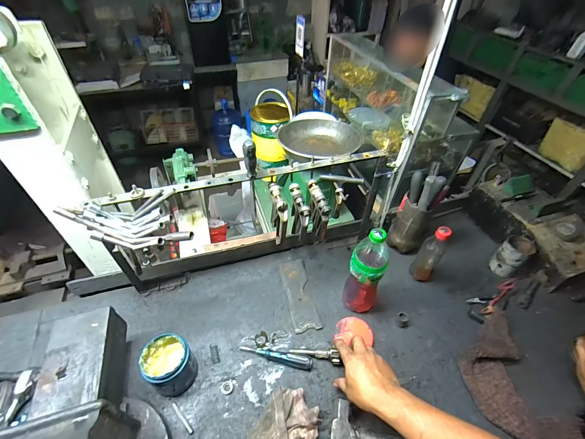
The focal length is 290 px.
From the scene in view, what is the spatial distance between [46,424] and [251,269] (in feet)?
1.67

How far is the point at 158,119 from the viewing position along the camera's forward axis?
8.187 feet

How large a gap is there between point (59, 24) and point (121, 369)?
89.09 inches

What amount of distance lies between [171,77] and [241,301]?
2.11 meters

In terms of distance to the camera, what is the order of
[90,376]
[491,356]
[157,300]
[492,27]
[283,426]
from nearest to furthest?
1. [90,376]
2. [283,426]
3. [491,356]
4. [157,300]
5. [492,27]

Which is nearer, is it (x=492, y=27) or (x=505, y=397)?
(x=505, y=397)

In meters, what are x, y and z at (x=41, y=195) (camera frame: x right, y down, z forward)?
(-0.586, -0.056, 0.673)

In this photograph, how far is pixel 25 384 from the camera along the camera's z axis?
58.9 cm

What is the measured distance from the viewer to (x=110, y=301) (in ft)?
2.45

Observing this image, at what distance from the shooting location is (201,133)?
2.60 metres

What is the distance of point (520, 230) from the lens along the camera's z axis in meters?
0.83

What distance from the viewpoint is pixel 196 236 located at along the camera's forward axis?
0.99m

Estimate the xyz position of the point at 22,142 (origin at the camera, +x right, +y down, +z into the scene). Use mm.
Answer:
(-557, -159, 595)

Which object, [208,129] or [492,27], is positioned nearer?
[492,27]

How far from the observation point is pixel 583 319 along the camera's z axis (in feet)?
2.48

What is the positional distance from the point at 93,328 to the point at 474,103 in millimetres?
2293

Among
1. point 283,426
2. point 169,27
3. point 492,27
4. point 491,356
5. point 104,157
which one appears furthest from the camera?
point 169,27

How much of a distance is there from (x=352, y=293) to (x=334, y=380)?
19.1 centimetres

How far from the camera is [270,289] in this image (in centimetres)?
79.3

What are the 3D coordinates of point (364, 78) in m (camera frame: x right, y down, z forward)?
(0.268, -0.524, 1.073)

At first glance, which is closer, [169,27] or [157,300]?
[157,300]

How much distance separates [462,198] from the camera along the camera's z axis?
3.285 feet

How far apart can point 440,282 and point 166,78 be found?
2.31 metres
